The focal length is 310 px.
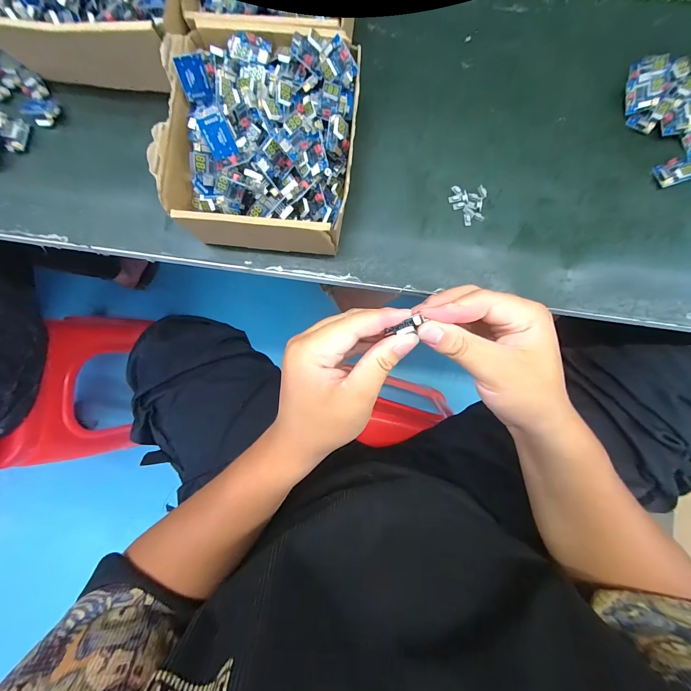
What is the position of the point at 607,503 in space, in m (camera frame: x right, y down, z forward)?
(0.211, 0.127, 0.253)

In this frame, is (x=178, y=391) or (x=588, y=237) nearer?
(x=588, y=237)

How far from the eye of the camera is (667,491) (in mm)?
347

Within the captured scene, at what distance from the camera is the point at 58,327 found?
0.690 metres

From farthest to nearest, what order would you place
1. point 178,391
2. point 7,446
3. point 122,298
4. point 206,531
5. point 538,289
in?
point 122,298
point 7,446
point 178,391
point 538,289
point 206,531

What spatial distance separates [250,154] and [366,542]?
0.338 m

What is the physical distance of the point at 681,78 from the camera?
281 millimetres

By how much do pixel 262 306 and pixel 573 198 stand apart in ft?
4.257

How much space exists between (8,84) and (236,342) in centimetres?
37.6

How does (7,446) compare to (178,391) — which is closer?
(178,391)

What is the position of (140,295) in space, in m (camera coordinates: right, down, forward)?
(-0.792, -0.193, 1.214)

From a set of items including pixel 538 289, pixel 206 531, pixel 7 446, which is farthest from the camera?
pixel 7 446

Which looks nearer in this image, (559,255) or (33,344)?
(559,255)

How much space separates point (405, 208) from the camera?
0.301m

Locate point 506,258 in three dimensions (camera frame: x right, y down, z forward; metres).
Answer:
(0.150, -0.081, 0.292)

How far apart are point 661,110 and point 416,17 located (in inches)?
9.57

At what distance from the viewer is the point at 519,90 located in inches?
11.84

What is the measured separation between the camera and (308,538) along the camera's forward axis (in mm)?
271

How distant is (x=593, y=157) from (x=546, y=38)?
4.90 inches

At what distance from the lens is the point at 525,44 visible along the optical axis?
0.990 feet

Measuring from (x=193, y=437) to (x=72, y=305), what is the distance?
103.3cm

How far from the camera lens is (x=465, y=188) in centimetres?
29.3

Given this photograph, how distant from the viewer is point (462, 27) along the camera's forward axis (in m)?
0.303
